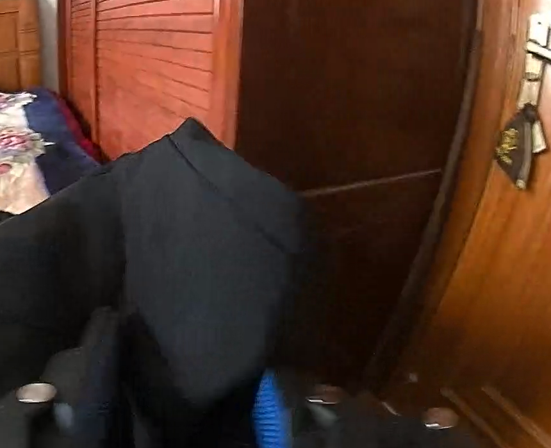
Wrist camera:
Please determine whether the spot at 468,220 is closer to the camera than the spot at 372,112.
No.
Which of the spot at 60,157 and the spot at 277,18 is at the greater distance from the camera?
The spot at 60,157.
Depth to the spot at 263,86, please. Give it in centimeters.
40.1 centimeters.
Farther one, the spot at 437,173 or the spot at 309,62?
The spot at 437,173.
Between the spot at 277,18 and the spot at 468,220, how far is it (centimeters)?
58.5 centimeters.
how far between the spot at 309,62 and the spot at 263,86
Give it in centimeters.
7.0 centimeters.
